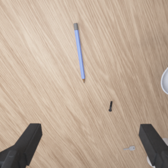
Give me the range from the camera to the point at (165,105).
About 41.2 cm.
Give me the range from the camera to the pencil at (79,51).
About 35.0 cm.
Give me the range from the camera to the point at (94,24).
About 33.5 cm.
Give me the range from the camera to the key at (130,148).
About 46.9 cm.
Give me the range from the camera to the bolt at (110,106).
About 40.8 cm.
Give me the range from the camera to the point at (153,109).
About 41.7 cm.
